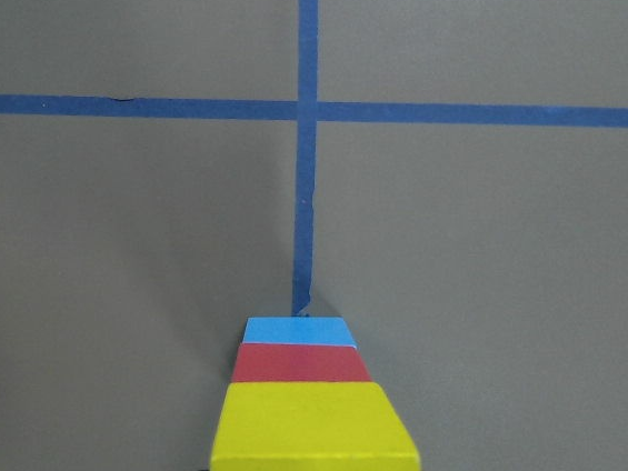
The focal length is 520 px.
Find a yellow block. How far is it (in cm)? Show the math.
Location: (283, 431)
Edge pixels: (218, 431), (406, 431)
Size in pixels = 406 - 218 = 188 px
Actual size ≈ 5.2 cm
Distance from the camera = focal length * actual size / size in pixels = 520 * 5.2 / 188 = 14.4 cm
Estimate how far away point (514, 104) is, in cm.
26.5
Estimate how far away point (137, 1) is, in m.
0.27
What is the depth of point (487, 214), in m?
0.27
